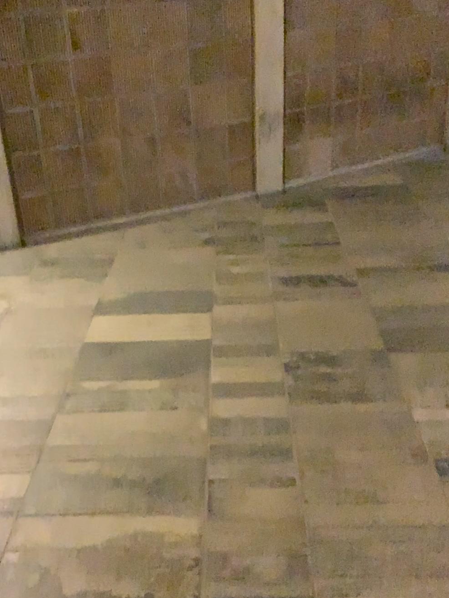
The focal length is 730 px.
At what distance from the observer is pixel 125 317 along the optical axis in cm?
358

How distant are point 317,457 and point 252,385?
0.53m

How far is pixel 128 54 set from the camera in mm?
4486

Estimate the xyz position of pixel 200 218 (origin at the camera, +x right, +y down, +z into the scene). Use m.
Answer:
(-0.16, -0.54, 4.90)

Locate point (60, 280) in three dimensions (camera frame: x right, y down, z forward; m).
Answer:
(-0.91, -0.10, 4.04)

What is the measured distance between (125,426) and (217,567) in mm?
802

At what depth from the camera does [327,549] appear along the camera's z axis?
83.7 inches

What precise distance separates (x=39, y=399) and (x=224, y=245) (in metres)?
1.83

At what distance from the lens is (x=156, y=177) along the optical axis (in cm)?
489

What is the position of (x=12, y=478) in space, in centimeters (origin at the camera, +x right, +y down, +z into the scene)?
(-73, 62, 247)

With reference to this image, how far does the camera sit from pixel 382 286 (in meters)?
3.80

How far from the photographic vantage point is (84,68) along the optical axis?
4385mm

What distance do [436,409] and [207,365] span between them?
3.14ft

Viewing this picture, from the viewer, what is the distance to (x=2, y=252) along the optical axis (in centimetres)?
445

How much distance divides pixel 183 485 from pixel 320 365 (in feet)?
3.07

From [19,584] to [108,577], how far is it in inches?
10.0

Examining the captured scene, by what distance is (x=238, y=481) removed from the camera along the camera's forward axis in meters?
2.42

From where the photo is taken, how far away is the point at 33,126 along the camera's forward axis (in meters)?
4.37
